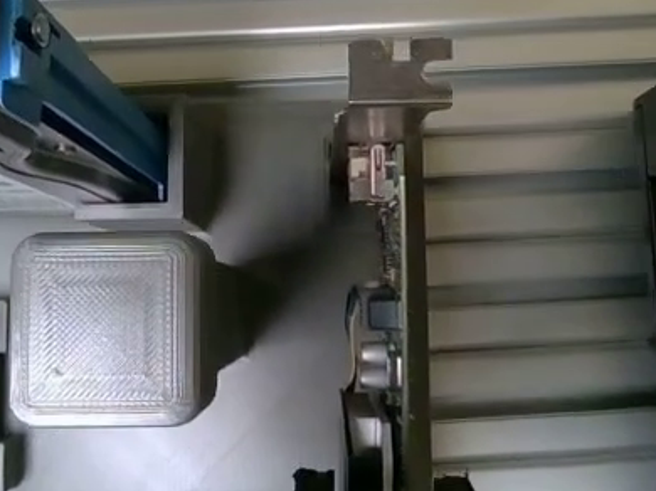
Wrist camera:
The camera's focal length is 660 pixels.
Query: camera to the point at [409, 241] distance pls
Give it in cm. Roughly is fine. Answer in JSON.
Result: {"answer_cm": 16}
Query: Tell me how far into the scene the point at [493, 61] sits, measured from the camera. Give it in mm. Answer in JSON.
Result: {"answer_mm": 250}
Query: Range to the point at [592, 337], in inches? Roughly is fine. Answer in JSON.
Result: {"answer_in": 9}
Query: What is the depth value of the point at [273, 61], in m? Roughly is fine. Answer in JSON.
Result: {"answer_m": 0.25}
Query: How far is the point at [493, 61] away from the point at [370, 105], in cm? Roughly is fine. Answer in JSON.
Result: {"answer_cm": 15}
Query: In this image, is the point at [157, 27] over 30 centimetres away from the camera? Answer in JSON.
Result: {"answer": false}
